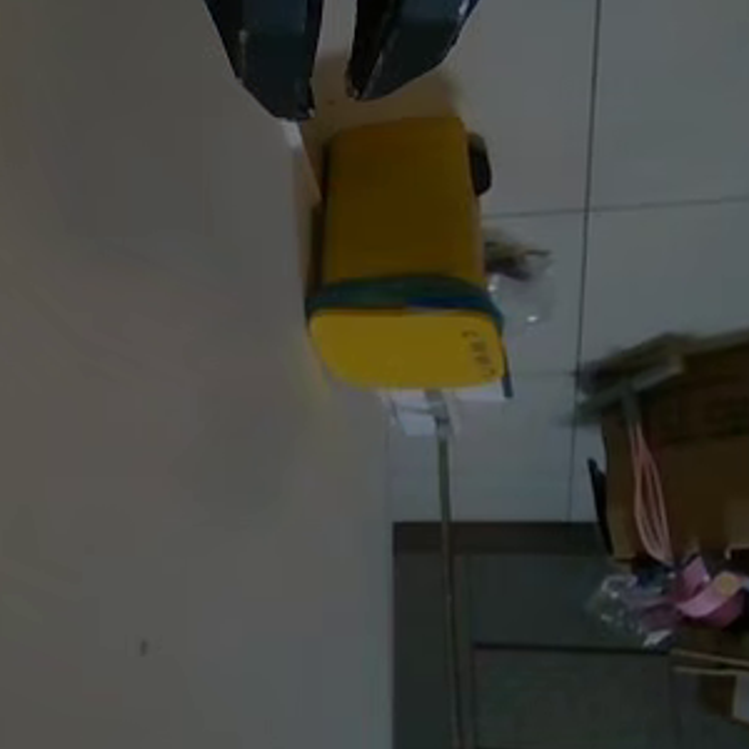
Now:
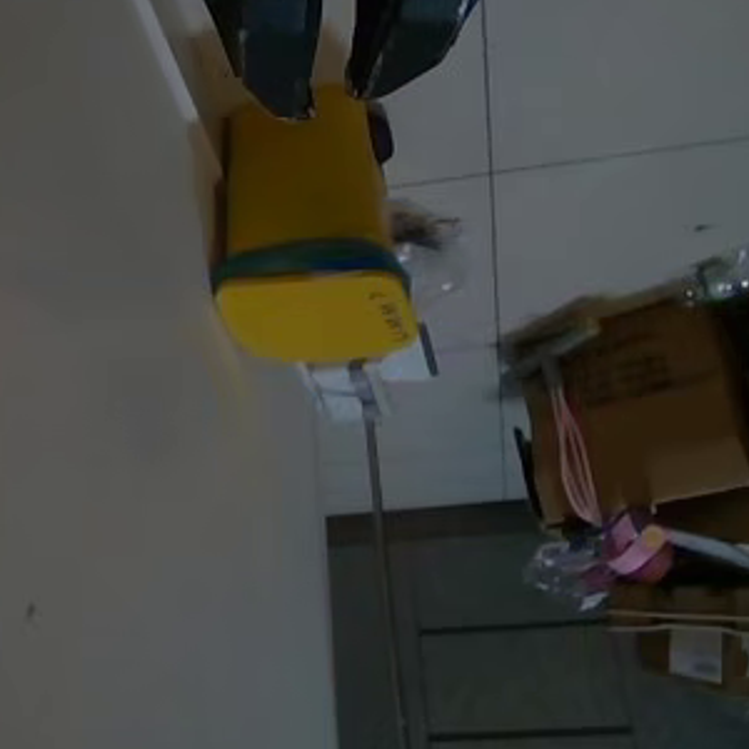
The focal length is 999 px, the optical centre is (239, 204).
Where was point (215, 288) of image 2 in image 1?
[309, 315]
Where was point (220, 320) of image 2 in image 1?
[312, 346]
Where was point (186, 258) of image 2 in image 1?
[283, 286]
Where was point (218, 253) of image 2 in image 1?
[313, 279]
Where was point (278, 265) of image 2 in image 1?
[373, 298]
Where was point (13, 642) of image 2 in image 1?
[123, 676]
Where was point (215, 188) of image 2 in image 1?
[313, 214]
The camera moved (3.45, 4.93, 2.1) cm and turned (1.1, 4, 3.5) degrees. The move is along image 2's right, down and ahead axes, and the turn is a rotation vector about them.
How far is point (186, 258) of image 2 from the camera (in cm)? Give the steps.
Same point in image 1: (283, 286)
Lens distortion: small
With the camera's turn undone = (283, 286) rotated by (-1.1, -4, -3.5) degrees = (219, 305)
Disparity in y = 305 - 258 = 47 px
Pixels from centre = 305 - 204 = 101 px
Depth = (focal length * move down - pixels from centre * move ahead) / disparity = (999 * 4.93 - 101 * 2.1) / 47 = (4925.07 - 212.1) / 47 = 4712.97 / 47 = 100.3 cm
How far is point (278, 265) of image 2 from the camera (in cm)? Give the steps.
Same point in image 1: (373, 298)
Lens distortion: small
With the camera's turn undone = (373, 298) rotated by (-1.1, -4, -3.5) degrees = (309, 310)
Disparity in y = 310 - 265 = 45 px
Pixels from centre = 310 - 204 = 106 px
Depth = (focal length * move down - pixels from centre * move ahead) / disparity = (999 * 4.93 - 106 * 2.1) / 45 = (4925.07 - 222.6) / 45 = 4702.47 / 45 = 104.5 cm
